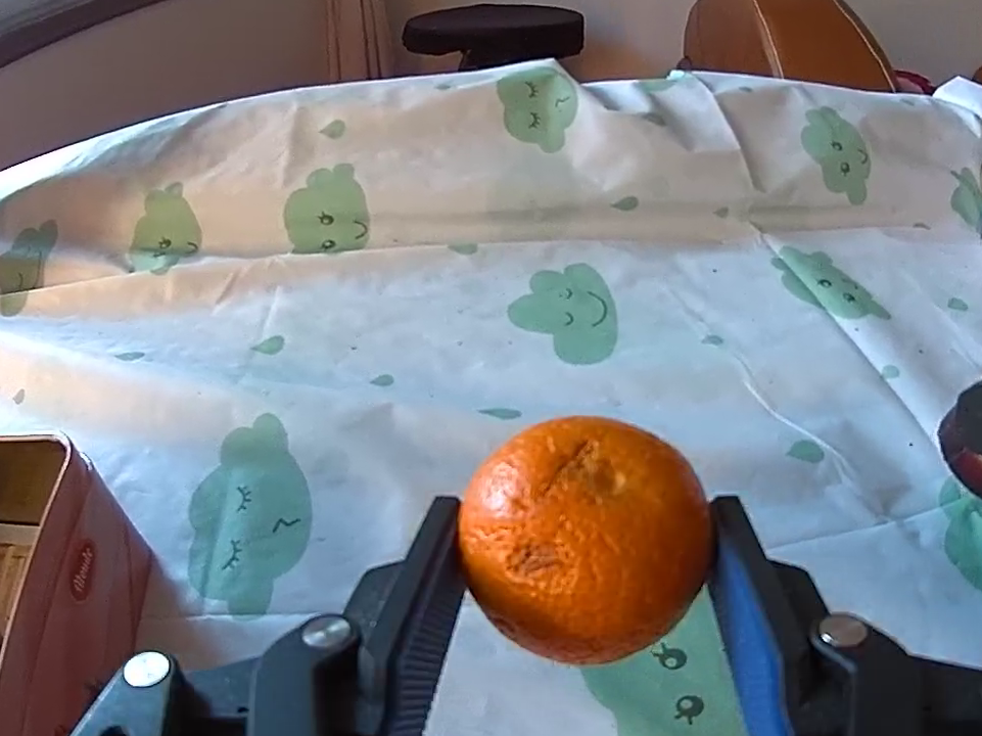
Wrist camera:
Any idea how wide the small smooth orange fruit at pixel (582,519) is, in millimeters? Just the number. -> 43
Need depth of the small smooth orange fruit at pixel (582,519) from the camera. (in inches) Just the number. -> 3.8
